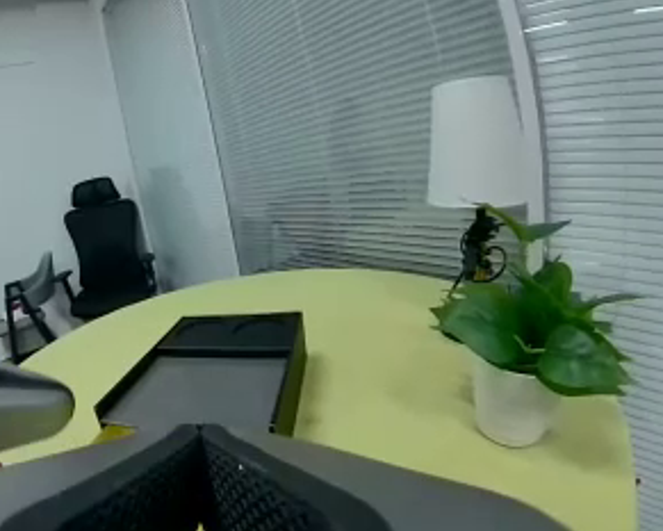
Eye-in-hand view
which one closer to camera, point (x=247, y=295) or point (x=121, y=60)?
1) point (x=247, y=295)
2) point (x=121, y=60)
1)
How far off is point (x=210, y=390) from whoever took this picture?
1) 0.186 m
2) 0.370 m
2)
How far would I have to move to get from point (x=247, y=295) to point (x=210, y=390) in a straight line?
1) 0.477 m
2) 0.923 m
1)
Quick check: how far is point (x=67, y=119) from point (x=217, y=55)?
1) 1.489 m
2) 0.355 m
3) 0.727 m
4) 0.173 m
1)
Is it the case that point (x=67, y=119) is closer to the camera than point (x=217, y=55)?
1) No
2) Yes
1)
